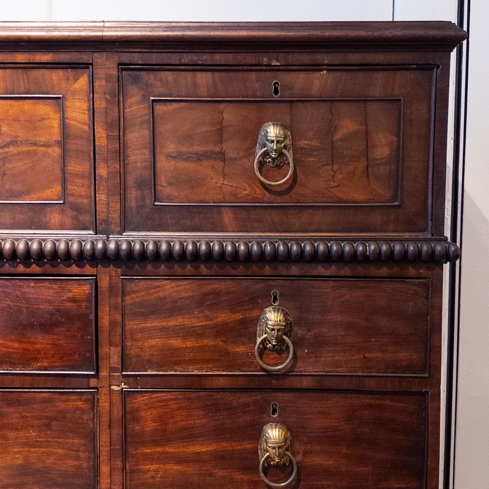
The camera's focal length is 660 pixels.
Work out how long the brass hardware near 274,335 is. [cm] 9.4 centimetres
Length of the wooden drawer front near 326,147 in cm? 44.0 centimetres
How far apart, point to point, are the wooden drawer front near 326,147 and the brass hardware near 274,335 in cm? 27.9 centimetres
